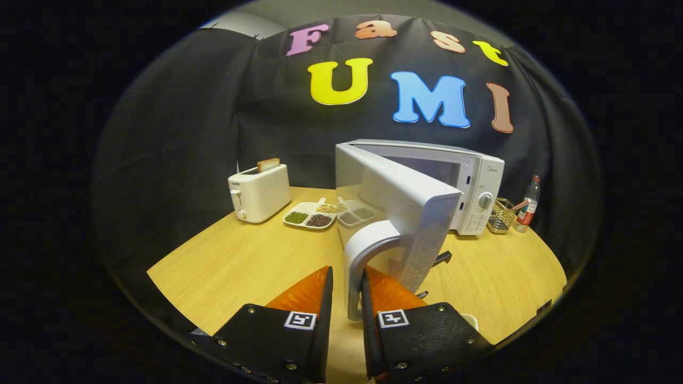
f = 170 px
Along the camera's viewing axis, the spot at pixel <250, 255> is 34.9cm out.
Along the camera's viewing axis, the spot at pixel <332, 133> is 73.2cm out.
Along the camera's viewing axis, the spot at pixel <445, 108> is 56.2cm out.
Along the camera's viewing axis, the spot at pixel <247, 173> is 47.9cm out.
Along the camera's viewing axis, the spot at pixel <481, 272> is 24.7cm out.
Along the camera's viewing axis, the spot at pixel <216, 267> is 28.9cm out.
